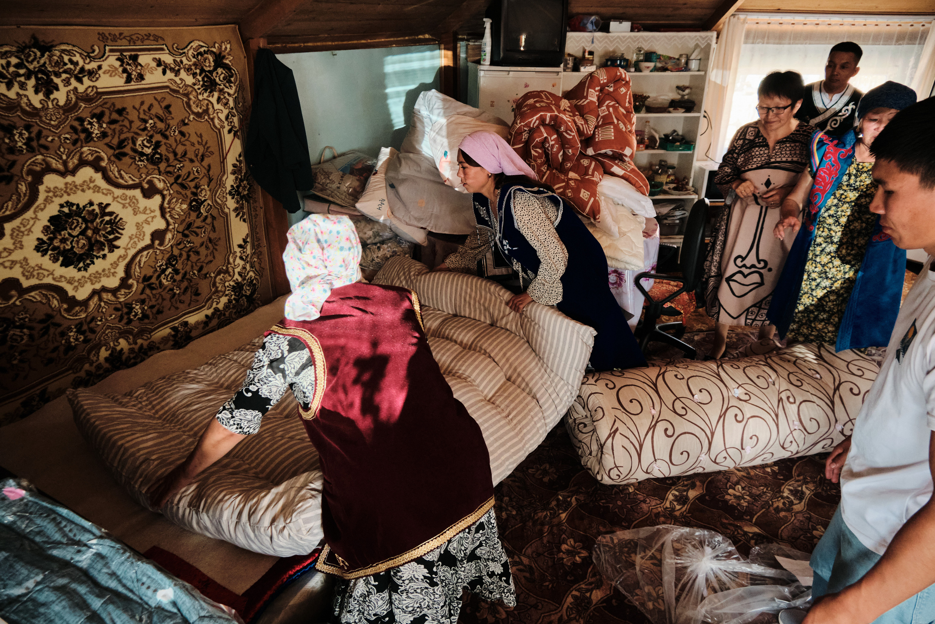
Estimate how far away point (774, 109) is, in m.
2.91
